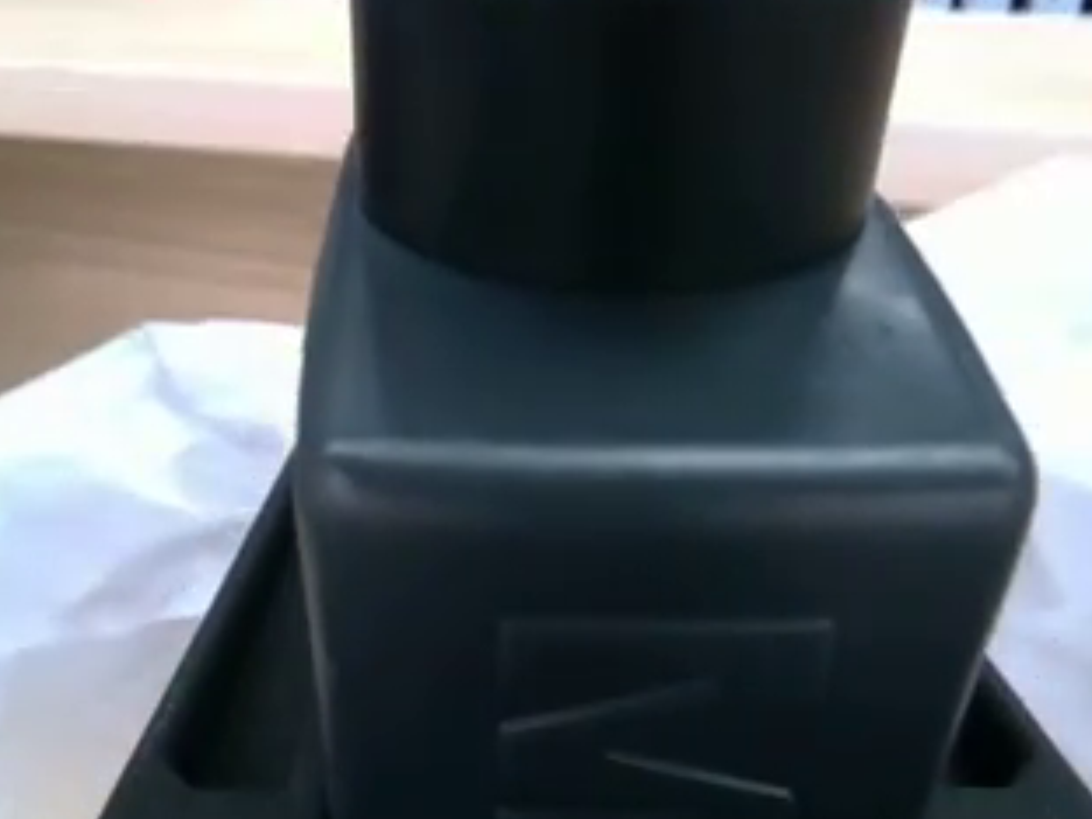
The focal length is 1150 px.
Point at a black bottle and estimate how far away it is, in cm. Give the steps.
Pixel: (663, 463)
Edge pixels: (302, 425), (1013, 425)
Size in the image = 1013 - 302 = 711 px
Real size: about 3.6 cm
Distance from the camera = focal length * real size / size in the image = 1150 * 3.6 / 711 = 5.8 cm
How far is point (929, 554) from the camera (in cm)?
5.5
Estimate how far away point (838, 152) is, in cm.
6.4
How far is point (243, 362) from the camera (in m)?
0.194
